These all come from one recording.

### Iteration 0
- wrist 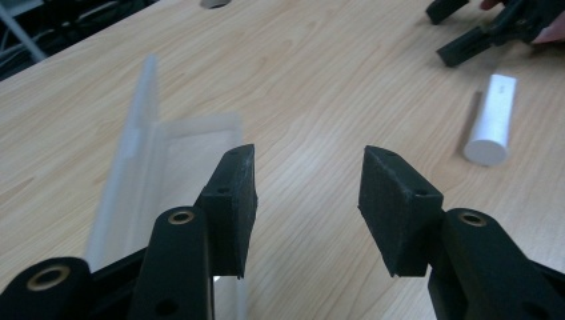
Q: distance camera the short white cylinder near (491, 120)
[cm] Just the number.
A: 21.6
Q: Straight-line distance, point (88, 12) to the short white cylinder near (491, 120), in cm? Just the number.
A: 205.6
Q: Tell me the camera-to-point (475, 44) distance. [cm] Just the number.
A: 26.4

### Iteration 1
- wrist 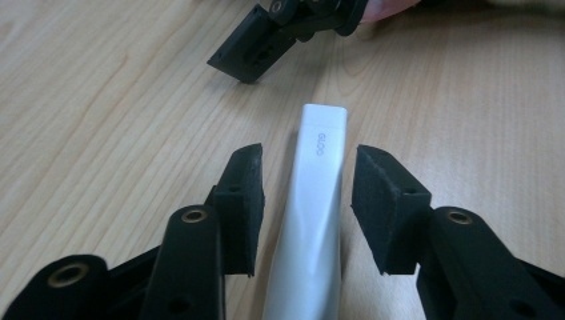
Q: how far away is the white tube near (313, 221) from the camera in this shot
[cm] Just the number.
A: 9.8
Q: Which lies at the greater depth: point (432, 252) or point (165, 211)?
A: point (165, 211)
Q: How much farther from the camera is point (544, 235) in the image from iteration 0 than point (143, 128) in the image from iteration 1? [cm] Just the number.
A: 3.9

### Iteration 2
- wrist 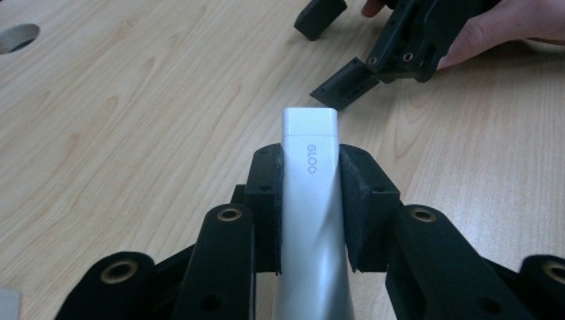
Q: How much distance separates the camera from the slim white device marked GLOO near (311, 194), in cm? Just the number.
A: 8.8
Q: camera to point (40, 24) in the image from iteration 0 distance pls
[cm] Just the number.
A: 149.8
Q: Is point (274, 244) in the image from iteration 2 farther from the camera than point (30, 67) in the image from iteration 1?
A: No.
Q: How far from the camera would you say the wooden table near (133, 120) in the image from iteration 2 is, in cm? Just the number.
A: 22.1
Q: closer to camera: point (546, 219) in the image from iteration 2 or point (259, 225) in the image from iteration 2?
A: point (259, 225) in the image from iteration 2
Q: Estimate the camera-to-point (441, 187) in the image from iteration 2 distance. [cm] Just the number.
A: 17.1
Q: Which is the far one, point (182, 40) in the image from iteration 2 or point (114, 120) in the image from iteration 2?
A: point (182, 40) in the image from iteration 2
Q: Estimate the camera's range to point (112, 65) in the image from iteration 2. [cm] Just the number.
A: 26.0
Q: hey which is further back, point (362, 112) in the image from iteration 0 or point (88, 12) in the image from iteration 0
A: point (88, 12) in the image from iteration 0
